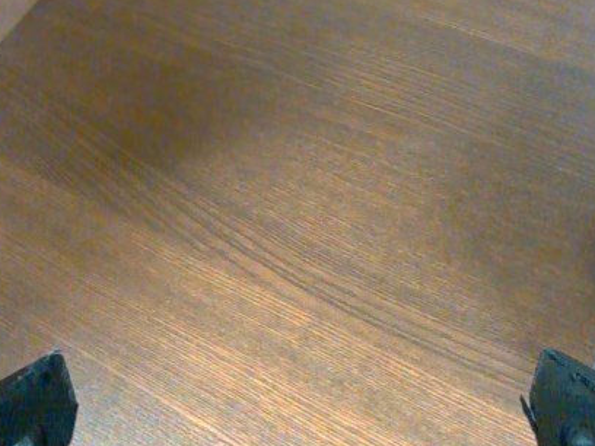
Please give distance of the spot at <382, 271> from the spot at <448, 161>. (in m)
Roughly 0.105 metres in a straight line.
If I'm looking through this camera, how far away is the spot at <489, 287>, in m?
Around 0.328 metres.
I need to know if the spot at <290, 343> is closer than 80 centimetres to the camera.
Yes.
